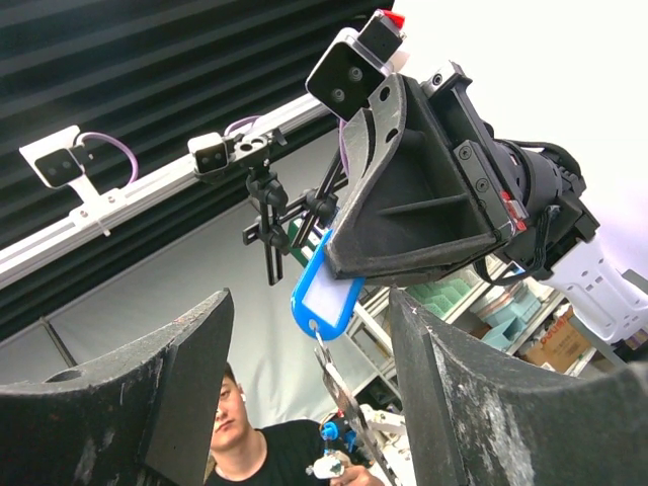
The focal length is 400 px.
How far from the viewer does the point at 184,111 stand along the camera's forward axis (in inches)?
85.25

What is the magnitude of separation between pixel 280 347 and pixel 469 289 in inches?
49.08

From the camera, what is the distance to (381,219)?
0.162 metres

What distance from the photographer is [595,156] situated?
1.794 feet

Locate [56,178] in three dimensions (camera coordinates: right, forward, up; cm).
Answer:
(-34.3, 49.8, 8.4)

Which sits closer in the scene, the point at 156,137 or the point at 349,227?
the point at 349,227

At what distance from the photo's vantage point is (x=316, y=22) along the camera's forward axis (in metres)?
2.270

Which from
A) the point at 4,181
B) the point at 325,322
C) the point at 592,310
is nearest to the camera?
the point at 325,322

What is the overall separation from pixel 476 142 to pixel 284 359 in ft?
8.368

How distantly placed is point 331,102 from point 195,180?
1.388 ft

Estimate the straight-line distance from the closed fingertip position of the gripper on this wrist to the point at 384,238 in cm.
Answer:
3.8

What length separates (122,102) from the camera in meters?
1.812

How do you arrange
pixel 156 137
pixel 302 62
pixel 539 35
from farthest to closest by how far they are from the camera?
1. pixel 302 62
2. pixel 156 137
3. pixel 539 35

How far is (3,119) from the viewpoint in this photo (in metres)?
1.523

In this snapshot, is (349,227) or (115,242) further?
(115,242)

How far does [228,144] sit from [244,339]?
2.237 m

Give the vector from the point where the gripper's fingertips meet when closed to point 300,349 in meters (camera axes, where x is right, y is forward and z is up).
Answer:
(-0.169, 2.478, -0.671)

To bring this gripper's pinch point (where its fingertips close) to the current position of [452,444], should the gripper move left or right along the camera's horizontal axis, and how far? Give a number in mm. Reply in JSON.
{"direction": "right", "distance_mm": 31}

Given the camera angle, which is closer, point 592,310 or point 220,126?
point 592,310

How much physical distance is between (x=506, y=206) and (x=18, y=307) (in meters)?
2.794

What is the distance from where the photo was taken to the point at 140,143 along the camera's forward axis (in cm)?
205.4

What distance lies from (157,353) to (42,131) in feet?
6.634

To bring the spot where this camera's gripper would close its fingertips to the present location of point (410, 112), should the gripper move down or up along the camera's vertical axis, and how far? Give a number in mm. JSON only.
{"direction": "up", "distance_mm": 86}

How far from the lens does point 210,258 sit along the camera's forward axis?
110.61 inches

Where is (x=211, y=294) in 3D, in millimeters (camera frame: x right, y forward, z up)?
(-783, 2690, -331)

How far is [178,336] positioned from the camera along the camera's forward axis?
0.325 feet

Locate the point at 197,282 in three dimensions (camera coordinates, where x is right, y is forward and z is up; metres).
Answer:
(-0.879, 2.710, -0.258)
